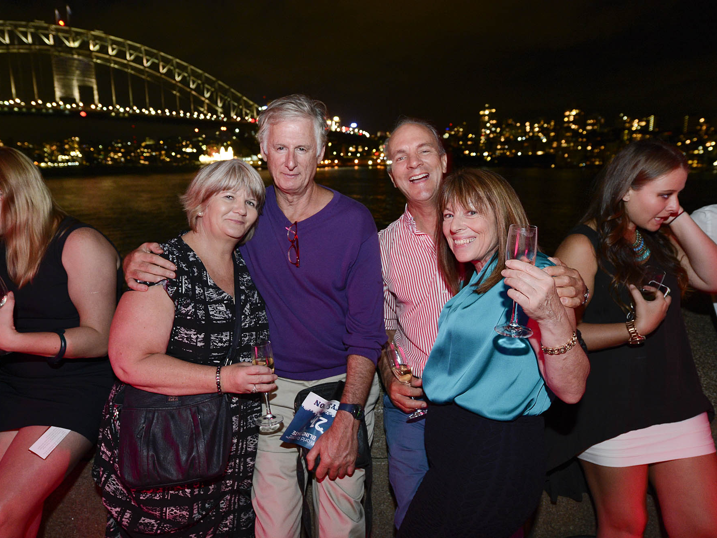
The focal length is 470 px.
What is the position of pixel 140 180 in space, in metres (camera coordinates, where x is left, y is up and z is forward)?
(30.19, 12.24, 63.36)

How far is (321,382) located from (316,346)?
7.1 inches

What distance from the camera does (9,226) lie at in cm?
208

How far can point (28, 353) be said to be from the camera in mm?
1952

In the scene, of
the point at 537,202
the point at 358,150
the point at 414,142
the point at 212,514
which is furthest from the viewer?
the point at 358,150

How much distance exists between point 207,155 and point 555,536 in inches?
2160

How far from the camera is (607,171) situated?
2.20 m

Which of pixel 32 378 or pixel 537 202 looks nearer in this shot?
pixel 32 378

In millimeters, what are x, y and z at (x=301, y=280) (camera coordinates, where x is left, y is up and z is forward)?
(268, -52, 2161)

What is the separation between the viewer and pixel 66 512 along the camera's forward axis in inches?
86.6

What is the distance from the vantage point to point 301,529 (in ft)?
7.31

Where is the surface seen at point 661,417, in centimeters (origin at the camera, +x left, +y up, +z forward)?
(-126, -62, 200)

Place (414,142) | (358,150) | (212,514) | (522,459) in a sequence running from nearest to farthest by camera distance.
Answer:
(522,459) < (212,514) < (414,142) < (358,150)

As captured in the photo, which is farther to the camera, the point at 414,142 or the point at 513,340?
the point at 414,142

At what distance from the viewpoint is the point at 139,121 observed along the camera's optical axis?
43281mm

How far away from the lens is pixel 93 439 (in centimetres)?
206

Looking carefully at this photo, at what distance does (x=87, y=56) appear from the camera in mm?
62950

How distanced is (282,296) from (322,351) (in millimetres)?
316

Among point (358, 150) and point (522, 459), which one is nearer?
point (522, 459)

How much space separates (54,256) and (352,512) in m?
1.77

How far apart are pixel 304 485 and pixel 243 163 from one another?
4.84 ft

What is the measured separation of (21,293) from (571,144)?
88968 mm

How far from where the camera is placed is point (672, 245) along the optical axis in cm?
228
